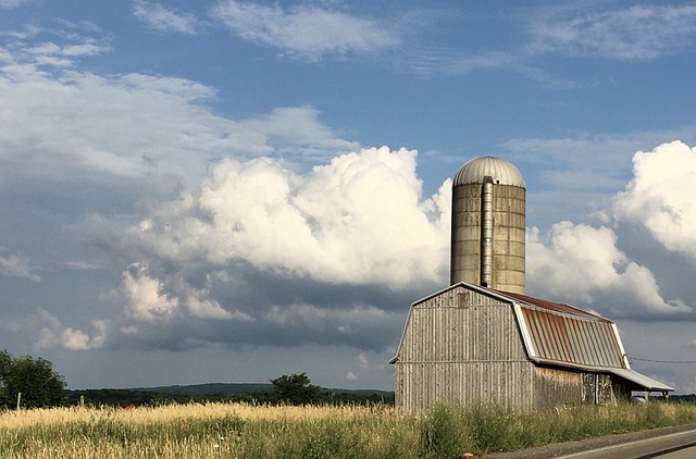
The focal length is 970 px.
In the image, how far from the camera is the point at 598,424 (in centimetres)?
3581

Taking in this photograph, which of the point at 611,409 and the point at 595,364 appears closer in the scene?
the point at 611,409

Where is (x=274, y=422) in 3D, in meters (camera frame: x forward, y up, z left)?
(35.44, -7.07, 2.69)

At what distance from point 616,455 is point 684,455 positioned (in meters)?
1.72

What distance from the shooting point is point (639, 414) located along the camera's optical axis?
41.1 meters

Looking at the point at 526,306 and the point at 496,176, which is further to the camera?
the point at 496,176

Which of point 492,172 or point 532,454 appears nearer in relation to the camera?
point 532,454

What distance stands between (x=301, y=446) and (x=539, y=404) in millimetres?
26571

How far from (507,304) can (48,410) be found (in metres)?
21.5

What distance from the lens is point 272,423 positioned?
34031 mm

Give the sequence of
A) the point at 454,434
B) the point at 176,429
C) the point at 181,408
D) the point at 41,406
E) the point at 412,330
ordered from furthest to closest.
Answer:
the point at 41,406
the point at 412,330
the point at 181,408
the point at 176,429
the point at 454,434

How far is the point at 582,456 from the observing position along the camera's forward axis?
2478 centimetres

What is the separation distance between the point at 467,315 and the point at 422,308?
242cm

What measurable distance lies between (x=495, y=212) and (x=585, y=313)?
9.25m

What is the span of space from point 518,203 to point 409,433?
33.0m

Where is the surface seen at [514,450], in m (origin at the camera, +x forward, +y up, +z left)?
(27.16, -6.21, -4.69)

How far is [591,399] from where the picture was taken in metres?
52.4

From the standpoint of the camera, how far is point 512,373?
45.9 m

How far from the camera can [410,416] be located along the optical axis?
103ft

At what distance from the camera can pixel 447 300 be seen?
157 feet

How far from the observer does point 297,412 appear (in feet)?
130

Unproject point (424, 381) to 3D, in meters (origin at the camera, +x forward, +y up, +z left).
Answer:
(48.00, -7.53, -3.80)

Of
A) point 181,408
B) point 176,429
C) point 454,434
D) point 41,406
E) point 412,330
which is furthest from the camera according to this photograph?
point 41,406
